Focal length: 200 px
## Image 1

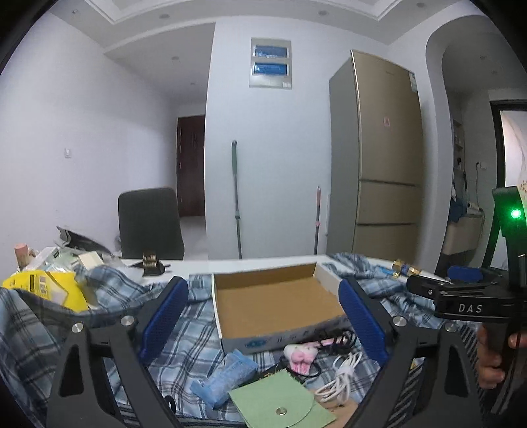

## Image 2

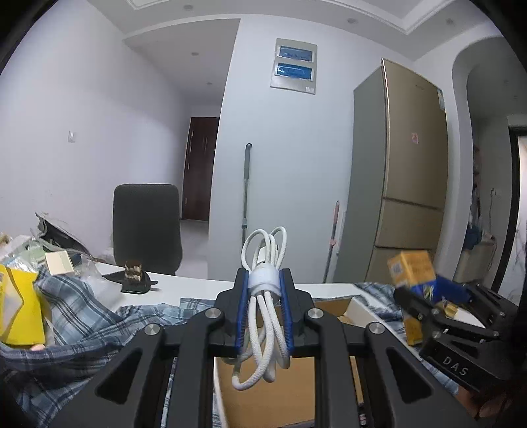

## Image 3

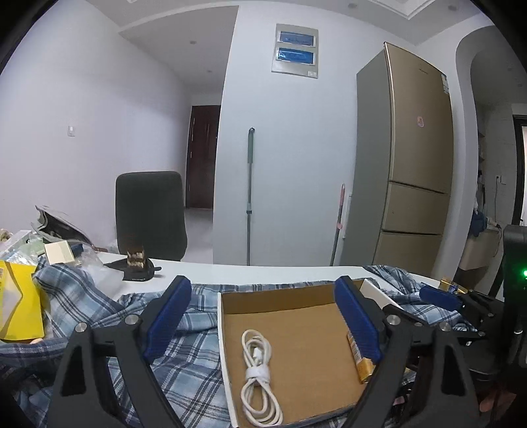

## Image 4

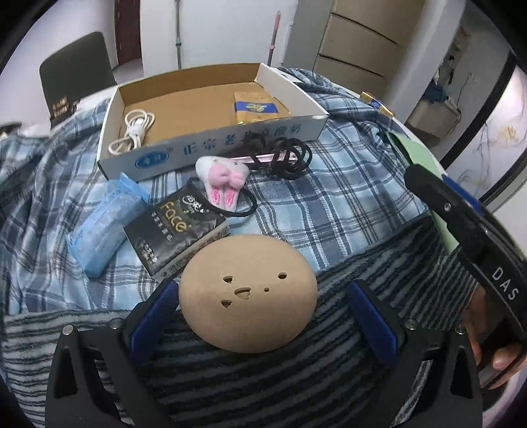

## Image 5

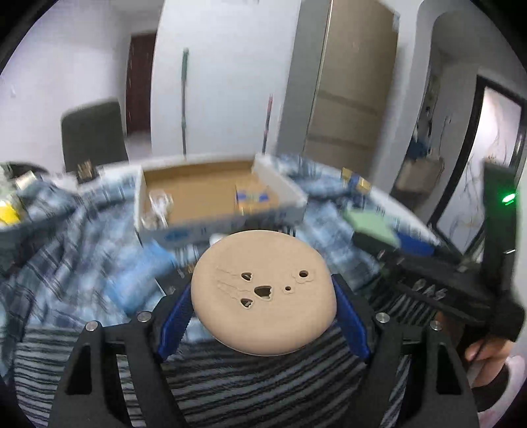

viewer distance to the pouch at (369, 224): 18.5 cm
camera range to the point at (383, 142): 128.1 cm
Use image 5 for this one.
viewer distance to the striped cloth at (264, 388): 12.3 cm
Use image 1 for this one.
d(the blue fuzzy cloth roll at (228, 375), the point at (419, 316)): 35.5 cm
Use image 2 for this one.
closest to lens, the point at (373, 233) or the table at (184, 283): the table at (184, 283)
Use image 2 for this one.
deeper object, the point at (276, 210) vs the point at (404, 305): the point at (276, 210)
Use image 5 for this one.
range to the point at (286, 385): 12.7 cm
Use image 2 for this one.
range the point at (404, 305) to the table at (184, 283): 39.9 cm
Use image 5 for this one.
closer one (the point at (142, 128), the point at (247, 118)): the point at (247, 118)
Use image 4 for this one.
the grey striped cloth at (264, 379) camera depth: 8.0 cm
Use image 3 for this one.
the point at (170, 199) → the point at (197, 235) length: 197.9 cm
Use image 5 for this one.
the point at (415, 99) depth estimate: 101.7 cm
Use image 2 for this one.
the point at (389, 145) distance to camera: 81.1 cm
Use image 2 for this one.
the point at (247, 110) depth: 124.3 cm
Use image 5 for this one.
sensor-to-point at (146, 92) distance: 272.6 cm
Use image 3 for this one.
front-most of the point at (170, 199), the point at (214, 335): the point at (214, 335)
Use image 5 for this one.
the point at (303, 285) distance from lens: 9.7 cm
